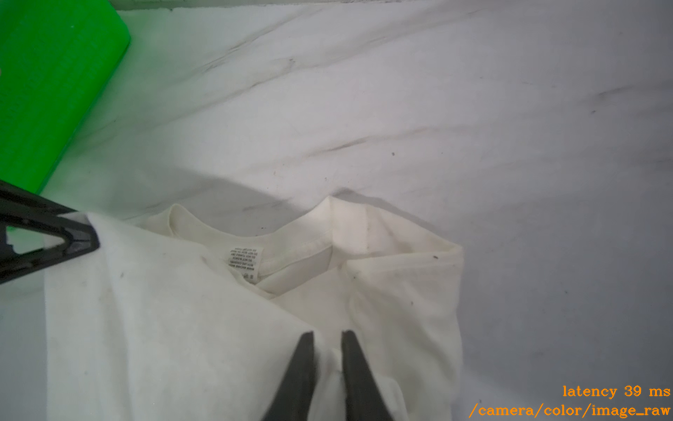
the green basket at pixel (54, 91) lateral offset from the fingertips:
0.31 meters left.
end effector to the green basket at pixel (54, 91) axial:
0.24 meters.
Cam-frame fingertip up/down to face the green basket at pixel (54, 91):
Up.
